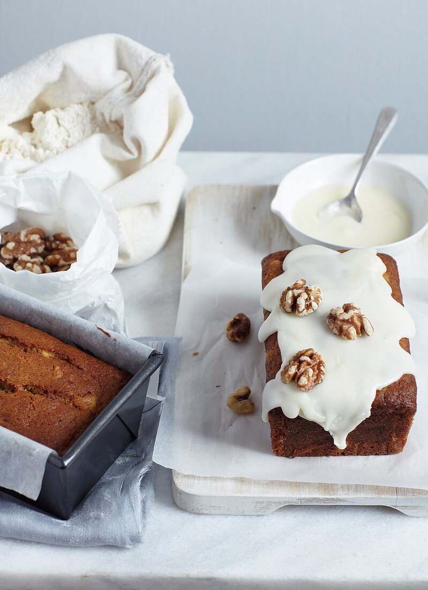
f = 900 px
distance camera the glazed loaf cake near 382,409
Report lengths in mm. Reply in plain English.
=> The range from the camera to the glazed loaf cake near 382,409 is 614 mm.
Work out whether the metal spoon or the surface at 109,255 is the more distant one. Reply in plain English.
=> Depth comparison of the metal spoon and the surface at 109,255: the farther is the metal spoon.
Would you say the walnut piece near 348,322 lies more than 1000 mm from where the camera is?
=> Nope
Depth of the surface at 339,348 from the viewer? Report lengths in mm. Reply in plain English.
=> From the lens, the surface at 339,348 is about 625 mm away.
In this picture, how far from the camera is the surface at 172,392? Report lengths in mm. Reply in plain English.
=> Measured from the camera, the surface at 172,392 is 686 mm away.
